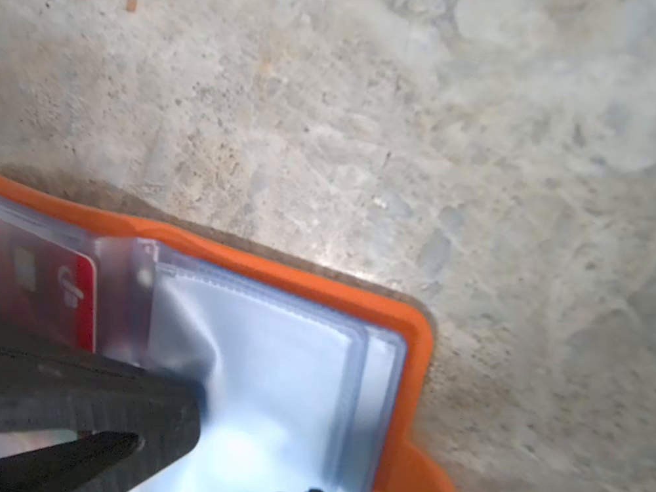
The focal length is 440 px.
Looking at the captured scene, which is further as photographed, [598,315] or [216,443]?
[216,443]

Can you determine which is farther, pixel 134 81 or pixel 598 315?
pixel 134 81

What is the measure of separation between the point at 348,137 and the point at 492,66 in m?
0.028

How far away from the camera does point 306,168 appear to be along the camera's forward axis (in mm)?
98

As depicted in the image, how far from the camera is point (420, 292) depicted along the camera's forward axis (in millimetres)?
94

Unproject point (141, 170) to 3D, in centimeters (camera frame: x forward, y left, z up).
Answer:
(11.4, 5.0, 1.8)

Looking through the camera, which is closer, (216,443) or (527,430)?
(527,430)

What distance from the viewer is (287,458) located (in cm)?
11.0

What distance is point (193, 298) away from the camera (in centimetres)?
11.1

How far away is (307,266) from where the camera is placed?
0.335 feet

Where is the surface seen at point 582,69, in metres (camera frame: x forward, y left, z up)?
(0.077, -0.041, 0.027)

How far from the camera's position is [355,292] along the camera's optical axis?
99mm

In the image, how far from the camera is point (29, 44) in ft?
0.390

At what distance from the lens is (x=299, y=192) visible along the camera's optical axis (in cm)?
9.9

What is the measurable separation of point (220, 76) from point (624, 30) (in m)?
0.076

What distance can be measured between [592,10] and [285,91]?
55mm

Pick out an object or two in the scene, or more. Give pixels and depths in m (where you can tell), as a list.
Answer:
- puckered clear sleeve (275, 381)
- red card (67, 279): 0.117 m

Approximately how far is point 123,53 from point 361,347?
89 mm
